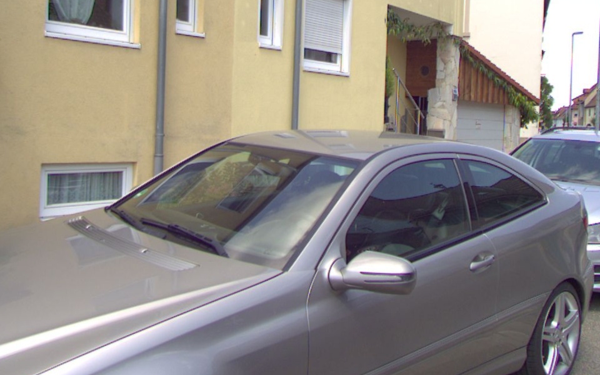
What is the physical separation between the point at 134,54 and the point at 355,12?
458 centimetres

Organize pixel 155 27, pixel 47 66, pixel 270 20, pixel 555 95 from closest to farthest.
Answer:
pixel 47 66, pixel 155 27, pixel 270 20, pixel 555 95

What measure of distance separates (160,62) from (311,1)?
333cm

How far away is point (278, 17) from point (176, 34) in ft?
6.65

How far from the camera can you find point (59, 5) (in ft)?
22.1

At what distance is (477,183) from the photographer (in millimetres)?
3209

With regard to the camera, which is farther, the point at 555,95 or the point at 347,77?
the point at 555,95

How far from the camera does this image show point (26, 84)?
6230mm

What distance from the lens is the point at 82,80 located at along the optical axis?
6.71 meters

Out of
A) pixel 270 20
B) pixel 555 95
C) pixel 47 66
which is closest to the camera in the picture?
pixel 47 66

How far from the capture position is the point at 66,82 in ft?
21.5

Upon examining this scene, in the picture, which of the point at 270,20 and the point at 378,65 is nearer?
the point at 270,20

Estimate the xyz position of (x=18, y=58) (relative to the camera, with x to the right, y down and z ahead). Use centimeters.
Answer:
(-289, -127, 614)

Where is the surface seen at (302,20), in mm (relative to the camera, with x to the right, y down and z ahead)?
(33, -2432, 9283)

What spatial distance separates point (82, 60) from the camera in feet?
21.9

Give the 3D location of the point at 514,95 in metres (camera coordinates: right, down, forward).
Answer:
(5.67, -2.37, 16.68)

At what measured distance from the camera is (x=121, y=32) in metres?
7.19

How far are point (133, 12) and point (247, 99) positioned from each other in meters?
2.09

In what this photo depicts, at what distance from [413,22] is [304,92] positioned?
4.91m

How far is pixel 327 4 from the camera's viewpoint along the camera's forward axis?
10045 mm

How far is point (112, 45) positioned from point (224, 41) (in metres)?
1.76

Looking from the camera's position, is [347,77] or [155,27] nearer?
[155,27]

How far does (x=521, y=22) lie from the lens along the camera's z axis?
886 inches
